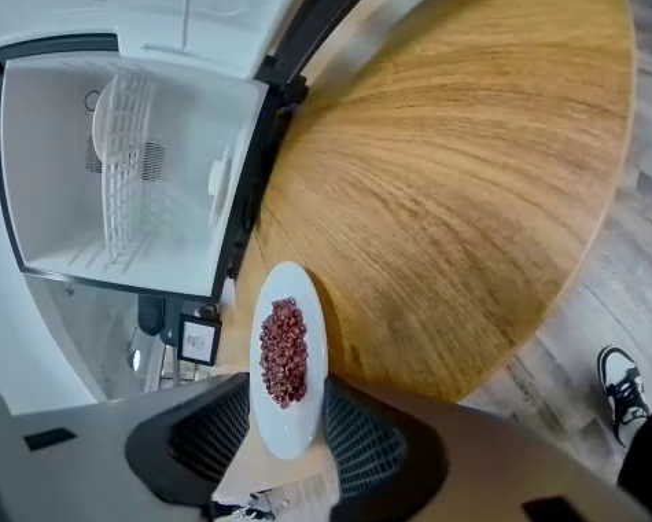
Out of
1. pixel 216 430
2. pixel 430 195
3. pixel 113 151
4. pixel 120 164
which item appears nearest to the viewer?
pixel 216 430

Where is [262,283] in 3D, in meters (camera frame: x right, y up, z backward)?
(-0.079, -0.028, -0.251)

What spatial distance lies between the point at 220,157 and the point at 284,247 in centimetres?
35.8

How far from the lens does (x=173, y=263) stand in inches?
14.79

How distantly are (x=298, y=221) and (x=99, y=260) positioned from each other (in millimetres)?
430

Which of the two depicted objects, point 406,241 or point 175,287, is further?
point 175,287

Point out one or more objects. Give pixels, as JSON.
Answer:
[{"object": "plate", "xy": [286, 356]}]

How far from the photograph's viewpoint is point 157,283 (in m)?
0.31

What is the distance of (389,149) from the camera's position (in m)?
0.11

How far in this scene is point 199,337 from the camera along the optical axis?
458mm

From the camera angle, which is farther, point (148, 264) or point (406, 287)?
point (148, 264)

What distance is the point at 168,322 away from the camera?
0.92 m

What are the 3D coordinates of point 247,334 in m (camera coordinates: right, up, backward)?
(-0.112, -0.107, -0.274)

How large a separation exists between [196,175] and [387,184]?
0.47 m

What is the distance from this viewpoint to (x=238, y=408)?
7.7 cm

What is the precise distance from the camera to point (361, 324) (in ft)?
0.35

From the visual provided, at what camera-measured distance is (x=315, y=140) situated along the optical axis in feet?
0.64

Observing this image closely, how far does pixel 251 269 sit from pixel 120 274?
0.28m
